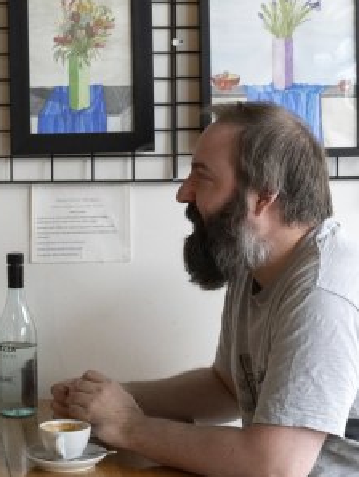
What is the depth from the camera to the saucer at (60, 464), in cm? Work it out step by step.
Edge pixels: (27, 459), (109, 454)
Real span across the view ≈ 13.3 cm
Apparent span = √((109 - 27)² + (459 - 454)²) = 82 px
Focal length ≈ 1360 px
Depth = focal length × real span / apparent span = 1360 × 13.3 / 82 = 220.6 cm
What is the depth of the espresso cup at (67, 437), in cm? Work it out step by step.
Edge pixels: (40, 437), (90, 437)
Real span across the view ≈ 8.1 cm
Apparent span = 90 - 40 = 50 px
Depth = focal length × real span / apparent span = 1360 × 8.1 / 50 = 220.3 cm
